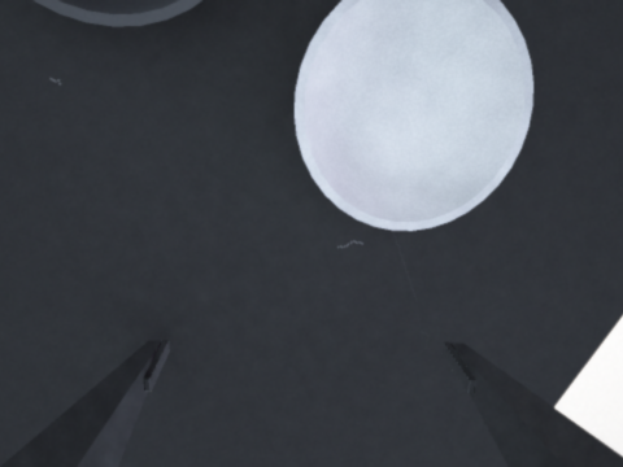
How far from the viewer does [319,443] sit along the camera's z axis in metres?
0.187

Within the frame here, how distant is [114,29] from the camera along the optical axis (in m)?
0.130

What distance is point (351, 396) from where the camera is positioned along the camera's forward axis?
184 millimetres

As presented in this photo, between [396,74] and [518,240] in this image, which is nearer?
[396,74]

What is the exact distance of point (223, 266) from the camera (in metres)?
0.157

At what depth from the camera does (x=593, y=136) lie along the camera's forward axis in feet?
0.573

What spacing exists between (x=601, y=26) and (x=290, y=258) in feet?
0.478

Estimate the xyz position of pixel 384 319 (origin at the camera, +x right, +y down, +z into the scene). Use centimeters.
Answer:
(3.0, 3.6, 17.7)

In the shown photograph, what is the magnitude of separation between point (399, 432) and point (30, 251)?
0.561 feet

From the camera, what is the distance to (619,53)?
0.168 metres

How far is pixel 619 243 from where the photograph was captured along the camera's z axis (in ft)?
0.625

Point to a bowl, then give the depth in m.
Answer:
(413, 108), 0.153 m

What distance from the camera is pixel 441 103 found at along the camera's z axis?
0.154m

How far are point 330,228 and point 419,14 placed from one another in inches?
3.09

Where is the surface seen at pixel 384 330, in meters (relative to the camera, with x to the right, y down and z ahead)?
(0.030, 0.041, 0.179)

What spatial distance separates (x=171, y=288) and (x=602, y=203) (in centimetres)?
18.0

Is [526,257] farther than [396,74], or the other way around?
[526,257]
